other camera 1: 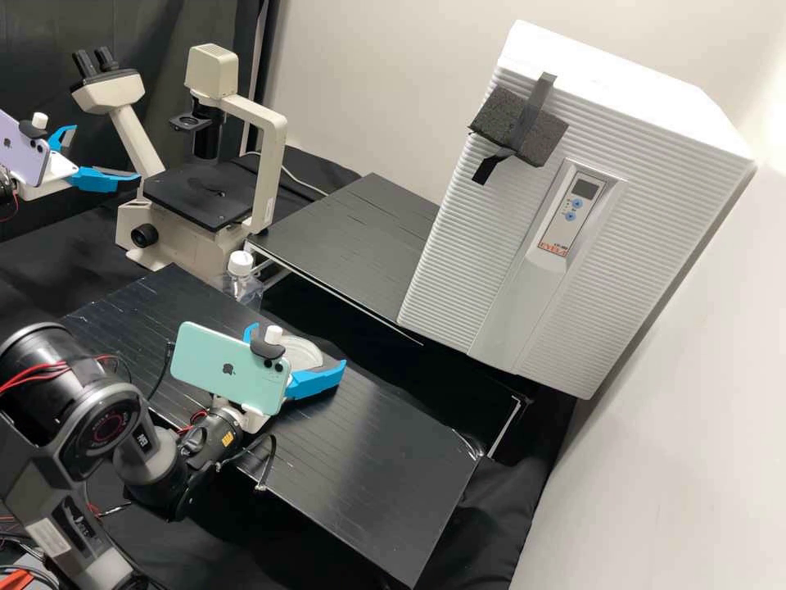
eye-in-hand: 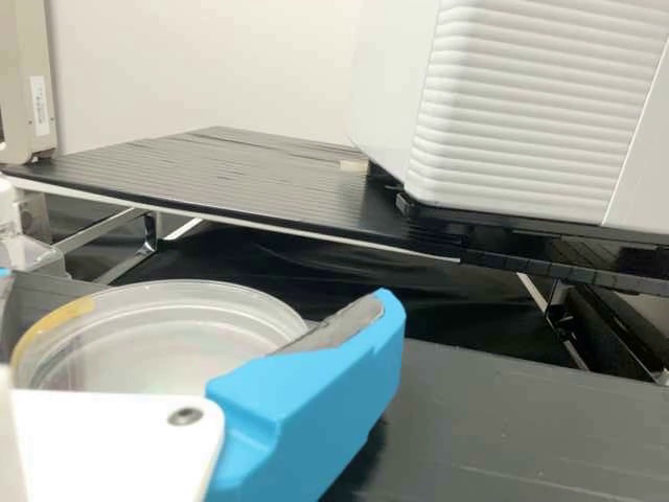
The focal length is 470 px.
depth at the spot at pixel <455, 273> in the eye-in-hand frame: 87.3 centimeters
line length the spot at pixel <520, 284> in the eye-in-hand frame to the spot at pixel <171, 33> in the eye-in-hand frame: 91.0 centimeters
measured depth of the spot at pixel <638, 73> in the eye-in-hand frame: 28.4 centimeters
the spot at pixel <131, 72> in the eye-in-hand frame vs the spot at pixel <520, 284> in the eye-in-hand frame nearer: The spot at pixel <520, 284> in the eye-in-hand frame
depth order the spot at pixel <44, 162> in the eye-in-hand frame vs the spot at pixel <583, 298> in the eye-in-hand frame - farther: The spot at pixel <583, 298> in the eye-in-hand frame
